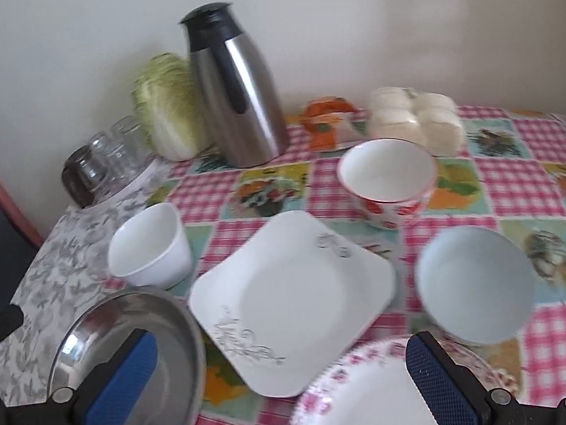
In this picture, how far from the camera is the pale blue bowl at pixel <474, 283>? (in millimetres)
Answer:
Its depth is about 235 millimetres.
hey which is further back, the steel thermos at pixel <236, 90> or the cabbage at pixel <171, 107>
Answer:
The cabbage is more distant.
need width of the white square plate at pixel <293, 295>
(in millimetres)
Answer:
Probably around 170 millimetres.
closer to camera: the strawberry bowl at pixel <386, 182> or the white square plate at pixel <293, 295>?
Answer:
It looks like the white square plate is nearer.
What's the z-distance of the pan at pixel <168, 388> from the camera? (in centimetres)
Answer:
It's 27.4 centimetres away.
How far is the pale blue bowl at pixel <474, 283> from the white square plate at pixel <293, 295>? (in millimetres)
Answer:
I get 182 millimetres.
